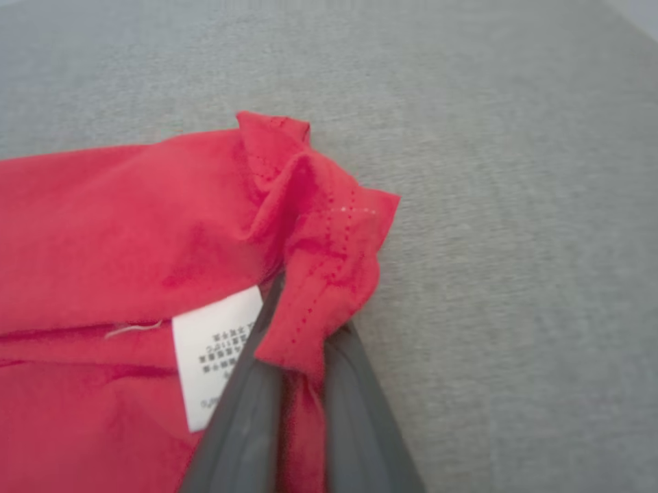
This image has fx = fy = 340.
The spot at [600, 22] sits 20.4 centimetres from the camera.
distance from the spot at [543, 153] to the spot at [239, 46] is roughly 15.4 centimetres
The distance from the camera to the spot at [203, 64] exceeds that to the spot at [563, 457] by 8.5 centimetres.
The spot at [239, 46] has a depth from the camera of 18.0 centimetres.
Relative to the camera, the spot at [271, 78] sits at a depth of 16.4 centimetres.
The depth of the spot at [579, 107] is 15.6 centimetres.
